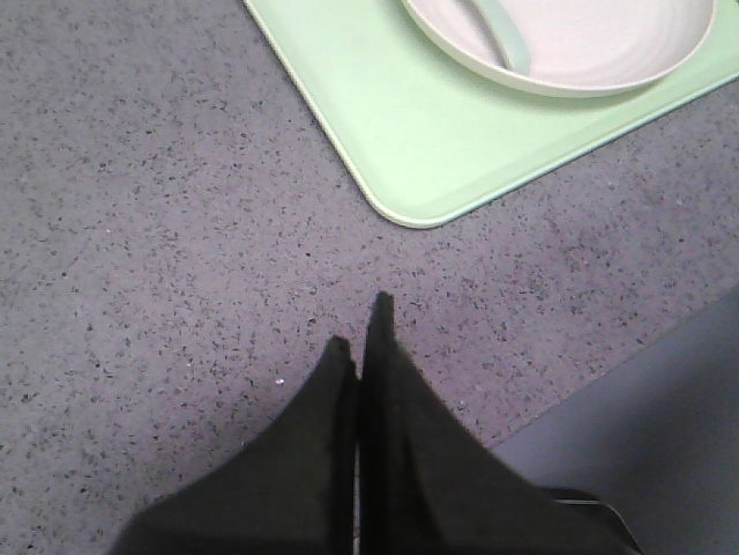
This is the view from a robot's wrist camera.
Do you think point column 672, row 217 or point column 286, row 428 is closer to the camera? Answer: Point column 286, row 428
How far is point column 368, row 134 located from point column 664, row 121 in cm? Round it. Spell it out. Answer: Twenty centimetres
Say whether point column 177, row 404 sits closer to the lens than point column 368, row 134 does. Answer: Yes
Estimate depth: point column 664, row 121. Answer in cm. Round it. Spell it out. Answer: Thirty-seven centimetres
Camera-to-point column 262, row 219 range in cm? Round it. Spell it out. Answer: Thirty-two centimetres
depth from camera for point column 340, row 401
Answer in cm. Round it. Spell it out. Answer: Nine centimetres
